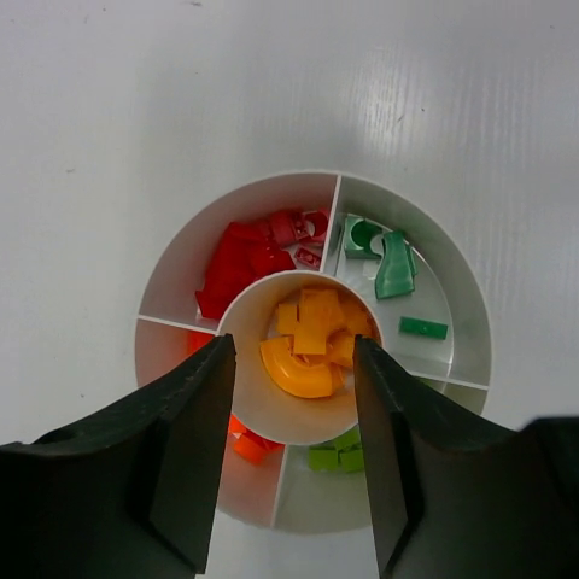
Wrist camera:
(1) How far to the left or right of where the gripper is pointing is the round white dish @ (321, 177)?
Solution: Right: 11 millimeters.
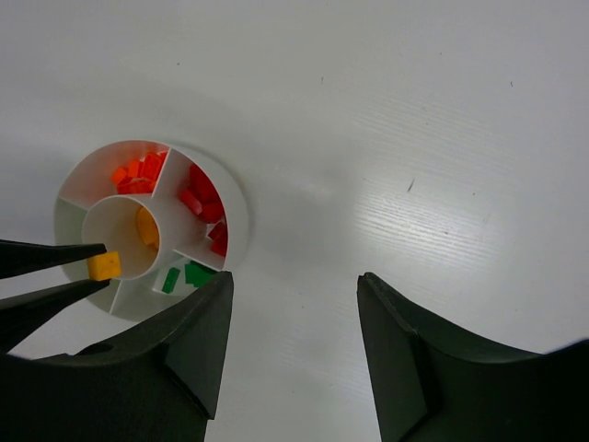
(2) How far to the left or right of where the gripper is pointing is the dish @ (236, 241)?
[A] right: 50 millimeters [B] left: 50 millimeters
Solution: B
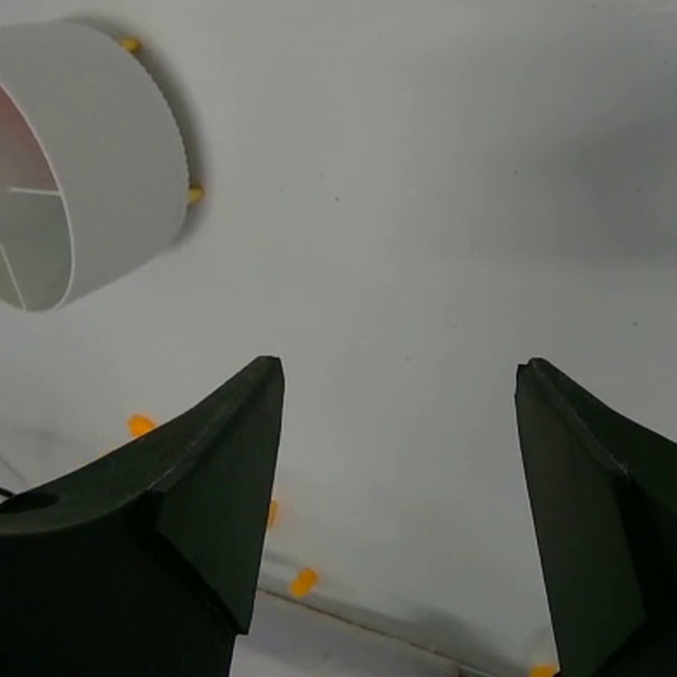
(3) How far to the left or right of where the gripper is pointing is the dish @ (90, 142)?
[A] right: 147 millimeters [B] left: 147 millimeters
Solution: B
